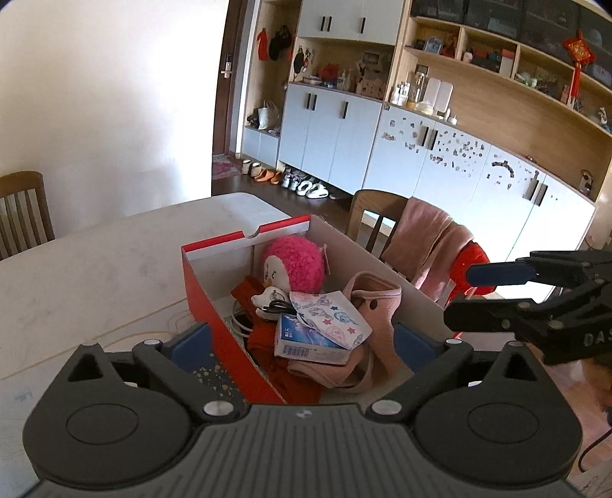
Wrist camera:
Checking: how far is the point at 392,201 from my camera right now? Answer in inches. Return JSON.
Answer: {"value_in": 31.8}
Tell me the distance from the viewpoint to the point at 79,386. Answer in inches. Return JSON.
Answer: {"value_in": 2.1}
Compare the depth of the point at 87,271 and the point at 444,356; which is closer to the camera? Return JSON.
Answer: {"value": "point at 444,356"}
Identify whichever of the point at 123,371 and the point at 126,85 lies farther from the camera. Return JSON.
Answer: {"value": "point at 126,85"}
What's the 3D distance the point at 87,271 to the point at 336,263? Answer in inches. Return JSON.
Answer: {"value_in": 16.9}
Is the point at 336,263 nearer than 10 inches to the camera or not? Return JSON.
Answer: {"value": false}
